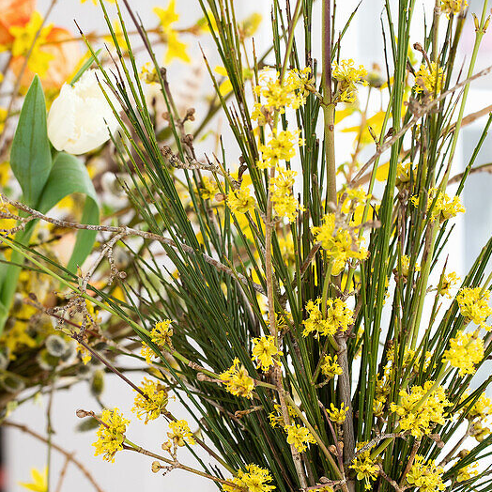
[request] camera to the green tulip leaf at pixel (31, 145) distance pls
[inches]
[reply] 32
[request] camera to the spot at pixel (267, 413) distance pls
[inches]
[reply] 29
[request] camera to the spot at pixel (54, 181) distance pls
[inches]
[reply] 33
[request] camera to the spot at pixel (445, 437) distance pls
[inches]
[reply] 29
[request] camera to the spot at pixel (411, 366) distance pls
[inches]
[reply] 28
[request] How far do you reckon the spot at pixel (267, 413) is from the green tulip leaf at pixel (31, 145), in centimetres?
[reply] 20
